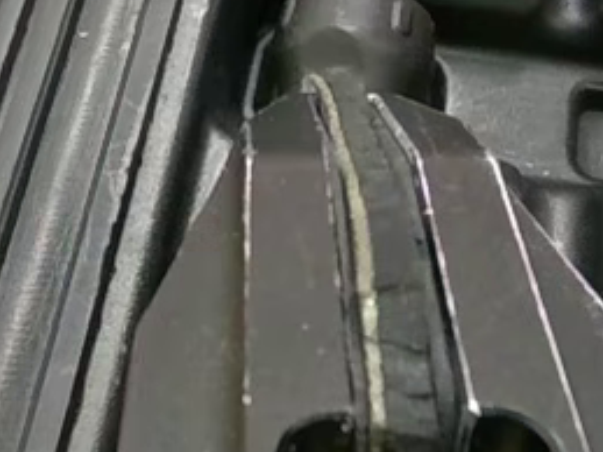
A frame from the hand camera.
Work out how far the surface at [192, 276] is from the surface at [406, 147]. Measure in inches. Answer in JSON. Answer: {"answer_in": 0.9}
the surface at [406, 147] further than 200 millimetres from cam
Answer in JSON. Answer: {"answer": false}
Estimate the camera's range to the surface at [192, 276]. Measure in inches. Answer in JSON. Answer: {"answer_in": 2.7}
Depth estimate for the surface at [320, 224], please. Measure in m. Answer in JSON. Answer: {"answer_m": 0.067}
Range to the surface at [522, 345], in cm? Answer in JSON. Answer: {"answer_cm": 6.2}
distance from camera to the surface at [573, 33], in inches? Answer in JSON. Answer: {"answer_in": 4.7}
